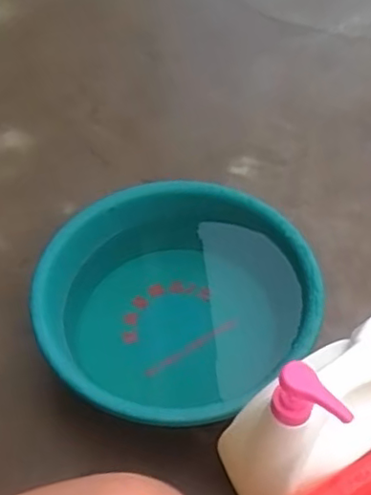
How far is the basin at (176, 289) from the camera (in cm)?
83.4
